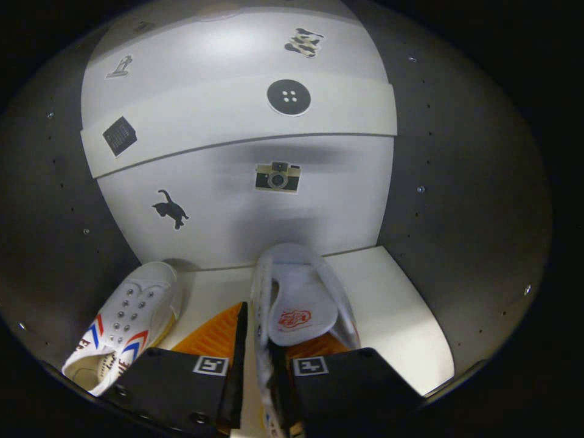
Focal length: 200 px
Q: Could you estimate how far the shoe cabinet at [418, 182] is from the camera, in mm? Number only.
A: 168
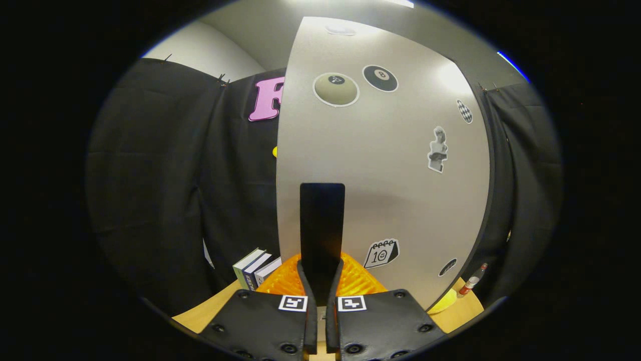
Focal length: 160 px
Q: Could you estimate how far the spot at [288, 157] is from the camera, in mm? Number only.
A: 138
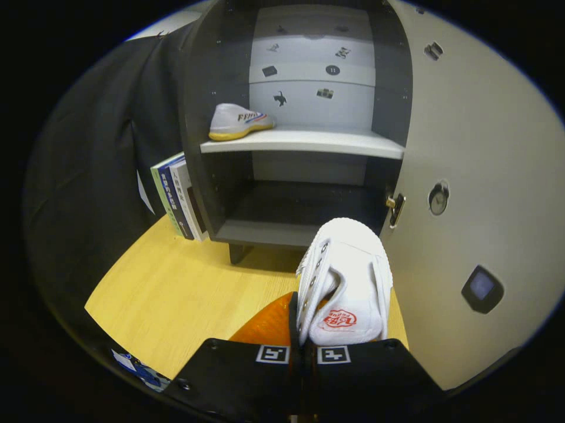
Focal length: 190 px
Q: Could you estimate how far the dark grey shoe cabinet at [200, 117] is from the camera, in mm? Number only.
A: 273
